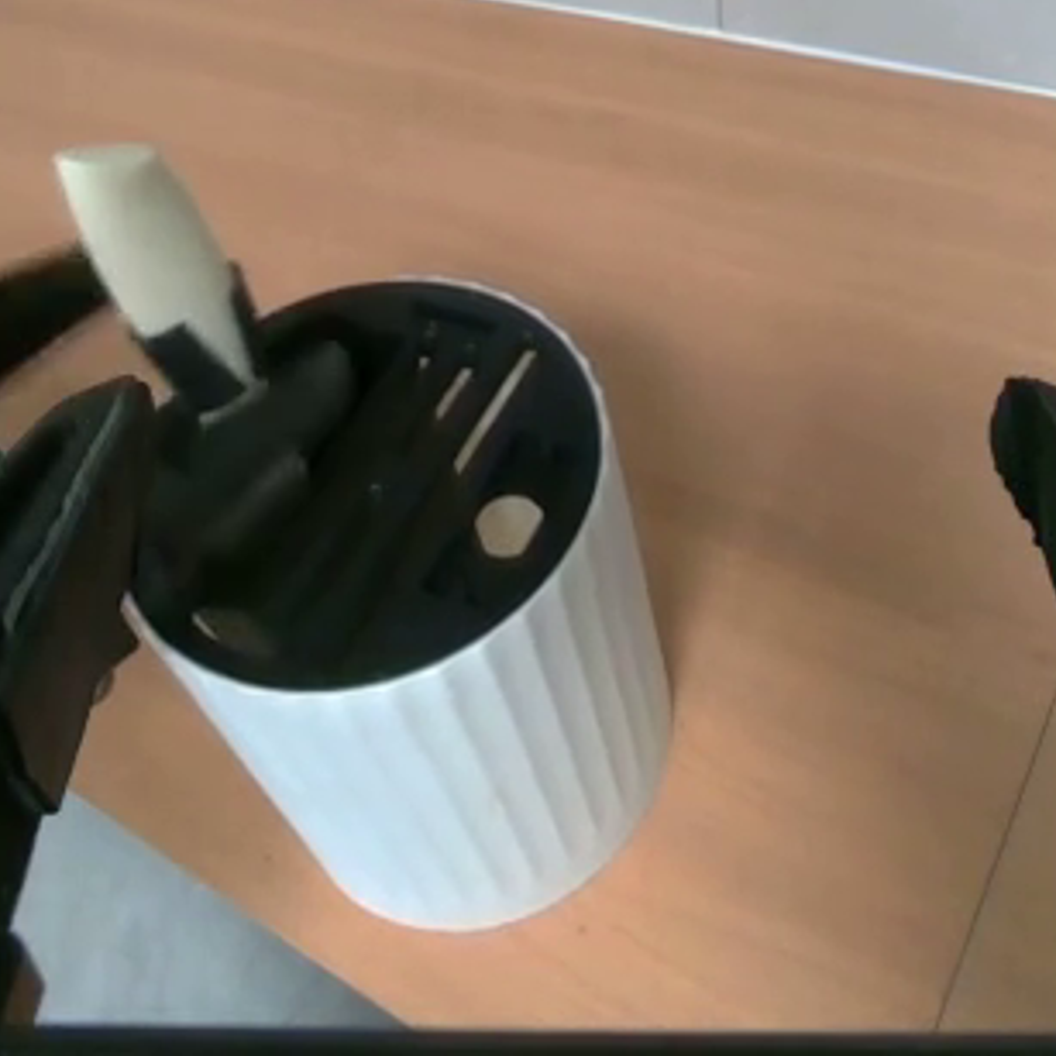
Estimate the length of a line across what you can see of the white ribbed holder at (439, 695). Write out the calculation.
Real size ≈ 13.4 cm
Opposite edges: (268, 794), (644, 579)
Size in the image = √((644 − 268)² + (794 − 579)²) = 433 px
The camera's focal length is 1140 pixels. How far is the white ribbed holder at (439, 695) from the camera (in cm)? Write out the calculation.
Depth = focal length × real size ÷ size in the image = 1140 × 13.4 ÷ 433 = 35.3 cm
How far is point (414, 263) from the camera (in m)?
0.684
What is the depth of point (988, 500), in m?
0.514
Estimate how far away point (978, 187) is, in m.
0.640
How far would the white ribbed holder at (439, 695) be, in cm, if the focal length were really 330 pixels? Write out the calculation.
Depth = focal length × real size ÷ size in the image = 330 × 13.4 ÷ 433 = 10.2 cm
